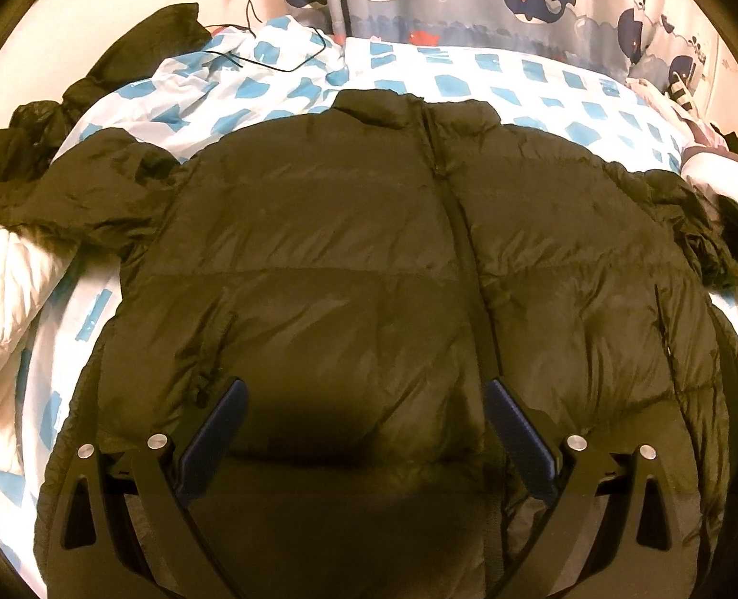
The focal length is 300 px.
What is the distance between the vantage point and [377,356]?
143mm

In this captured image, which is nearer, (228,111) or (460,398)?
(460,398)

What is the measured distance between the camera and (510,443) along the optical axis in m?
0.083

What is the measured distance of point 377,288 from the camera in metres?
0.166

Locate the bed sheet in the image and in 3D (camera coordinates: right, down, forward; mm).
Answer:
(558, 95), at (393, -419, 401)

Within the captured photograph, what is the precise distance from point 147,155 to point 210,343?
218 millimetres

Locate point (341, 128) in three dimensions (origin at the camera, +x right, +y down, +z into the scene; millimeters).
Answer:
(-29, -188, 285)

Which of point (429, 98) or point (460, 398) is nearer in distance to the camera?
point (460, 398)

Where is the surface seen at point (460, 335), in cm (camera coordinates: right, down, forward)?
(5.0, 1.9, 15.6)

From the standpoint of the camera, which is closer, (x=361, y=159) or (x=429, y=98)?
(x=361, y=159)

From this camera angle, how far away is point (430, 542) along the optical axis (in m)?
0.097

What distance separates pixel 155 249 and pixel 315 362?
5.91 inches

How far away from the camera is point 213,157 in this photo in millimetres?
239

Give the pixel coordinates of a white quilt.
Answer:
[12, 282]

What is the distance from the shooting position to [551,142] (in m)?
0.298

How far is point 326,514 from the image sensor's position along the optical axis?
10.4cm

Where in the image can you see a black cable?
(284, 71)

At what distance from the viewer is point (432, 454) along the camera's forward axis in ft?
0.402

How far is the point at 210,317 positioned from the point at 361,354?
0.288ft

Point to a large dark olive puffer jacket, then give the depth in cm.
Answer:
(367, 225), 19.4 cm

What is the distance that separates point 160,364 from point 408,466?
142 mm
